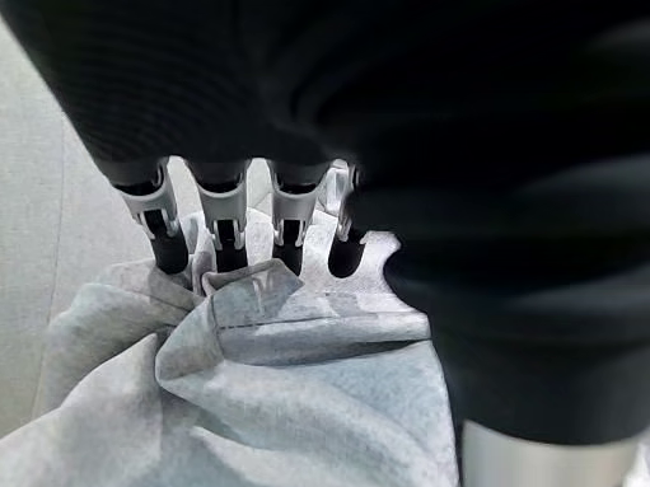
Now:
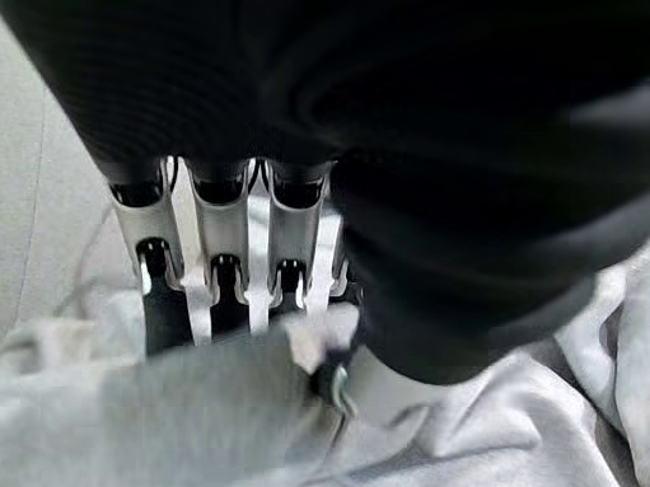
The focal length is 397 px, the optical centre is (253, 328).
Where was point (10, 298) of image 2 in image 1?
[34, 353]
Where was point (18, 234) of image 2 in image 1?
[40, 291]
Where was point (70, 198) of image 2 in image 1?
[91, 252]
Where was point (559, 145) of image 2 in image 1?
on the gripper
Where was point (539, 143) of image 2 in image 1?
on the gripper
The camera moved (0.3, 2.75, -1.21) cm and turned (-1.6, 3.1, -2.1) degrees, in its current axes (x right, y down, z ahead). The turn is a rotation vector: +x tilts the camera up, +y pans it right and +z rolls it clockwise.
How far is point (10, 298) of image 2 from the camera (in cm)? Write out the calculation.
Same point in image 1: (34, 353)
Lens distortion: small
Corrected for the turn = (34, 353) rotated by (1.6, -3.1, 2.1) degrees = (5, 334)
Shift in y = 334 − 298 = 36 px
Pixels from centre = 334 − 328 = 6 px
Depth = (focal length × move down − pixels from centre × move ahead) ÷ shift = (397 × 2.75 − 6 × (-1.21)) ÷ 36 = (1091.75 − (-7.26)) ÷ 36 = 1099.01 ÷ 36 = 30.5 cm
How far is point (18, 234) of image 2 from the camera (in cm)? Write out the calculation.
Same point in image 1: (40, 291)
Lens distortion: small
Corrected for the turn = (40, 291) rotated by (1.6, -3.1, 2.1) degrees = (12, 270)
Shift in y = 270 − 234 = 36 px
Pixels from centre = 270 − 328 = -58 px
Depth = (focal length × move down − pixels from centre × move ahead) ÷ shift = (397 × 2.75 − (-58) × (-1.21)) ÷ 36 = (1091.75 − 70.18) ÷ 36 = 1021.57 ÷ 36 = 28.4 cm
